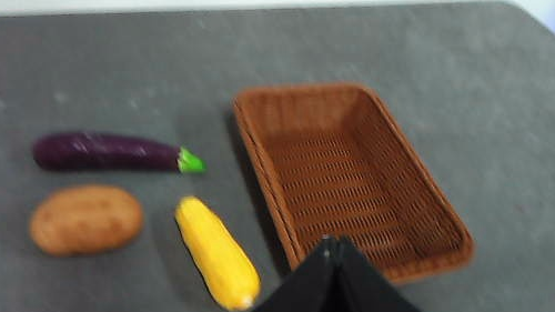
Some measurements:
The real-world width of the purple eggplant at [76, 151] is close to 0.035 m.
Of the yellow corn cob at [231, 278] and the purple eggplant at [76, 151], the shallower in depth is the yellow corn cob.
